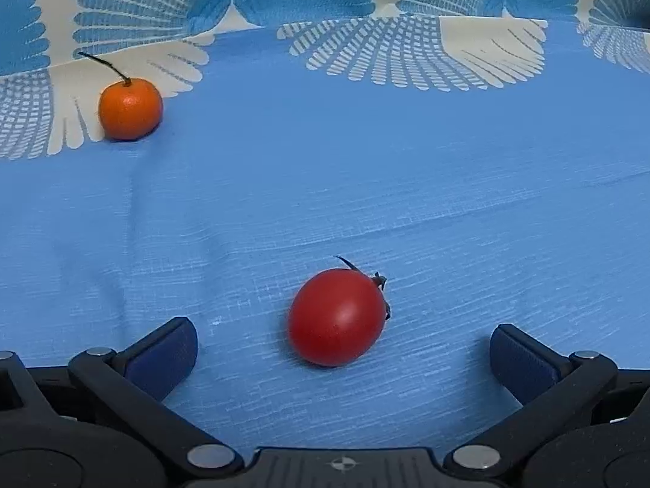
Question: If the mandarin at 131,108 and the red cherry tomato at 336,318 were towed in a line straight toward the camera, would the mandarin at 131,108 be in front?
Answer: No

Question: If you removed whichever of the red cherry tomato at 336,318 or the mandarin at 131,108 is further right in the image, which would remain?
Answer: The mandarin

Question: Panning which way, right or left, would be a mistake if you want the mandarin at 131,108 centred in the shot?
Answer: Right

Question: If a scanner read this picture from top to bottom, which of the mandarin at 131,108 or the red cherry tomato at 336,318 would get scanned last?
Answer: The red cherry tomato

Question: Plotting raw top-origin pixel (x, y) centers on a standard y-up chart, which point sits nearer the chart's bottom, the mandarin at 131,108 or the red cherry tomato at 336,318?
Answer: The mandarin

